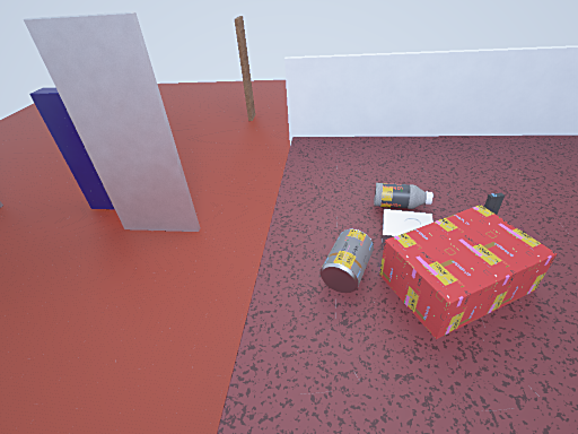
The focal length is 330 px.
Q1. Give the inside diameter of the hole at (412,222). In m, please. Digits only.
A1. 0.03

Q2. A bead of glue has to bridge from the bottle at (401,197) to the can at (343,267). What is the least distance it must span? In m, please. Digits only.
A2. 0.16

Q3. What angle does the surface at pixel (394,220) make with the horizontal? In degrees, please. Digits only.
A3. 0

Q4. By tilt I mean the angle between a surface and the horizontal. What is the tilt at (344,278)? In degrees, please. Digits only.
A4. 89

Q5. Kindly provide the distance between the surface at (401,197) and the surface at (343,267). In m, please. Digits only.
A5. 0.29

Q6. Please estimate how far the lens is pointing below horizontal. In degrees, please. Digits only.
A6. 38

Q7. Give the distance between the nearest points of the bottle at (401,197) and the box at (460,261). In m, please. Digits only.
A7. 0.11

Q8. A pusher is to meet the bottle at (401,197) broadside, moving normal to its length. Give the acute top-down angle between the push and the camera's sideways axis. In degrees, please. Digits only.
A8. 75

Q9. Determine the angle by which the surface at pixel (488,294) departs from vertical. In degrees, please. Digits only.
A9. 0

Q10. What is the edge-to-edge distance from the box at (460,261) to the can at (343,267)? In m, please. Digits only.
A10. 0.02

